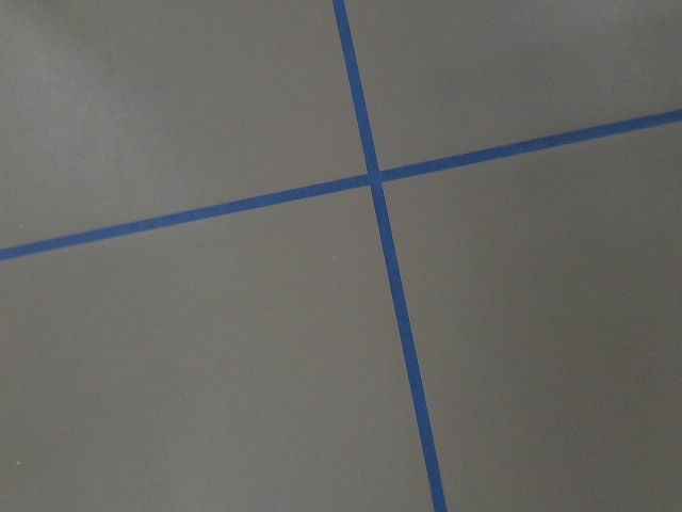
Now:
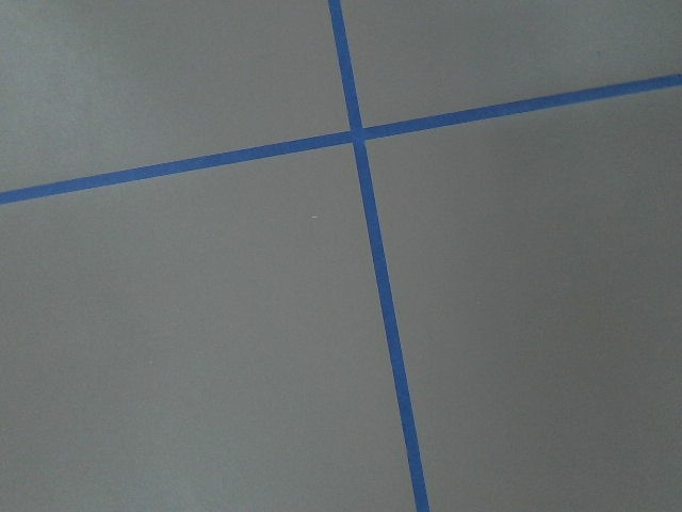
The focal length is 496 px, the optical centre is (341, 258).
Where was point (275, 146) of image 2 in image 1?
[295, 191]
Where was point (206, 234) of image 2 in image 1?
[231, 277]
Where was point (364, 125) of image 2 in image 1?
[381, 168]
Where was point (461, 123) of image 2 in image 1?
[476, 163]
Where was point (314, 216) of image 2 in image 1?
[335, 257]
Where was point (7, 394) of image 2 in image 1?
[45, 436]
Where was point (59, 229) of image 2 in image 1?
[92, 276]
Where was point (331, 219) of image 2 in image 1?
[352, 260]
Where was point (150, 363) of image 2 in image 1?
[180, 404]
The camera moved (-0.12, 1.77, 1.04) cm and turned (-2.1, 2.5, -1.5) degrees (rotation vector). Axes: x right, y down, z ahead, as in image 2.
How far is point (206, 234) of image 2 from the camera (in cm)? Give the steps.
In image 1: (231, 277)
Lens distortion: small
Corrected for the turn = (231, 277) rotated by (2.1, -2.5, 1.5) degrees = (208, 256)
Shift in y = 256 - 234 = 22 px
Pixels from centre = 256 - 258 = -2 px
Depth = (focal length × move down - pixels from centre × move ahead) / shift = (496 × 1.77 - (-2) × 1.04) / 22 = (877.92 - (-2.08)) / 22 = 880 / 22 = 40.0 cm
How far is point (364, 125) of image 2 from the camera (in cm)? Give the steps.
In image 1: (381, 168)
Lens distortion: small
Corrected for the turn = (381, 168) rotated by (2.1, -2.5, 1.5) degrees = (362, 150)
Shift in y = 150 - 125 = 25 px
Pixels from centre = 150 - 258 = -108 px
Depth = (focal length × move down - pixels from centre × move ahead) / shift = (496 × 1.77 - (-108) × 1.04) / 25 = (877.92 - (-112.32)) / 25 = 990.24 / 25 = 39.6 cm
